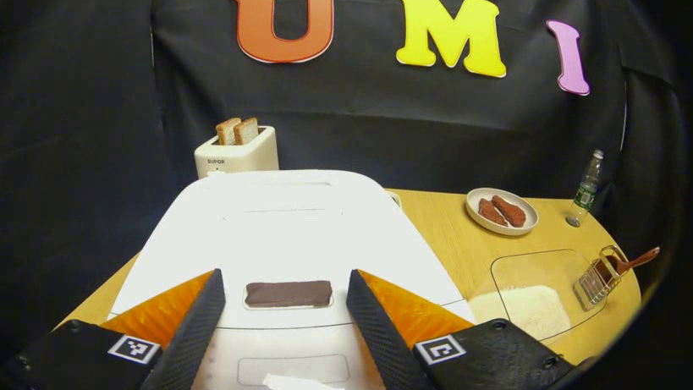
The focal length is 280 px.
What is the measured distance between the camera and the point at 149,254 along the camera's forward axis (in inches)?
6.61

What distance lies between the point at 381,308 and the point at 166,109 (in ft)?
2.745

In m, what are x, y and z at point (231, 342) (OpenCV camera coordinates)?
(-0.057, 0.094, 0.118)

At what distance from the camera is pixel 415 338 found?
0.093m

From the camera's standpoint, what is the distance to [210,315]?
4.45 inches

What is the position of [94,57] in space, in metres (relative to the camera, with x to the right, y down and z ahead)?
(-0.615, -0.386, 0.361)

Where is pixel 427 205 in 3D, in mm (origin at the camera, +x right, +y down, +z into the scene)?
(202, 33, 649)

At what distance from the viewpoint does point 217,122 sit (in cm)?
71.1

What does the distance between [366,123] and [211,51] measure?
51.0 centimetres

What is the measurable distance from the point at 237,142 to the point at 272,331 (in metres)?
0.445

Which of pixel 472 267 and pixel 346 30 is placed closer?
pixel 472 267

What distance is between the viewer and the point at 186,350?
0.076m

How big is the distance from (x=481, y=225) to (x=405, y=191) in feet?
0.763

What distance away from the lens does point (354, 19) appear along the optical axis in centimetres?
58.9

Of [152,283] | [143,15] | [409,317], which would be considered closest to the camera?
[409,317]

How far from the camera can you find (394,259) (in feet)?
0.675

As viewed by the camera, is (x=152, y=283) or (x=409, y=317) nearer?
(x=409, y=317)

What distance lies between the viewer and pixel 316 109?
0.709m

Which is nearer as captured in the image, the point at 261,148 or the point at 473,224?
the point at 261,148

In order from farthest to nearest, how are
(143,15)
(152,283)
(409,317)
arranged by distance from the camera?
(143,15), (152,283), (409,317)

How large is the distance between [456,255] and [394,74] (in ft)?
1.762

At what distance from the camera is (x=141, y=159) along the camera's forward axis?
24.31 inches

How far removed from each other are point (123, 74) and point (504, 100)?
3.644 feet
